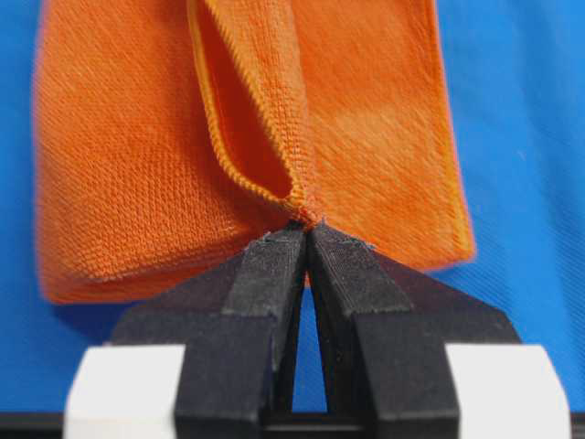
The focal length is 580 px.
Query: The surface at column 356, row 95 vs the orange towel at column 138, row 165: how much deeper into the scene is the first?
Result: 1.4 inches
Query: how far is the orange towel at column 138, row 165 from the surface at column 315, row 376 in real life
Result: 3.5 inches
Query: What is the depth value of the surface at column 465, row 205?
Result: 8.0 inches
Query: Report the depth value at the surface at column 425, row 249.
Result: 7.5 inches
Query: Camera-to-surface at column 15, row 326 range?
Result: 7.9 inches
